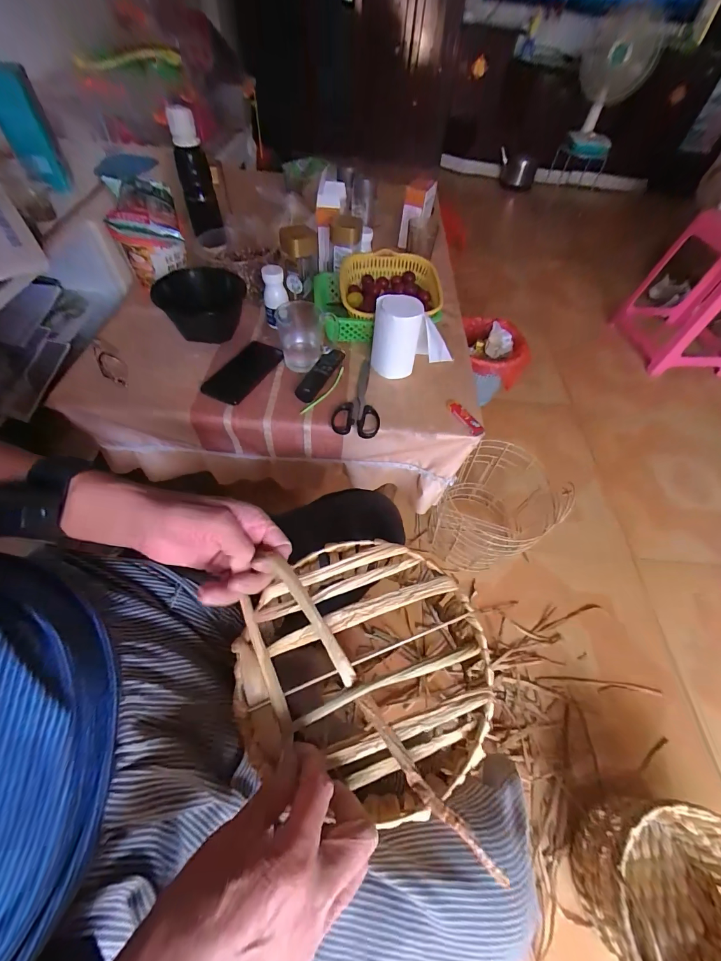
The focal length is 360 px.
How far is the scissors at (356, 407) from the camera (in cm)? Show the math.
Edge pixels: (363, 361), (376, 436)
Actual size across the line of sight ~ 13.7 cm
Size in the image = sqrt((376 - 363)**2 + (436 - 361)**2) = 76 px
Distance from the camera = focal length * actual size / size in the image = 360 * 13.7 / 76 = 64.9 cm
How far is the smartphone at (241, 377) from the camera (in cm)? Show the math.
Edge pixels: (214, 399), (275, 347)
Actual size across the line of sight ~ 14.8 cm
Size in the image = sqrt((275 - 214)**2 + (399 - 347)**2) = 80 px
Distance from the camera = focal length * actual size / size in the image = 360 * 14.8 / 80 = 66.6 cm
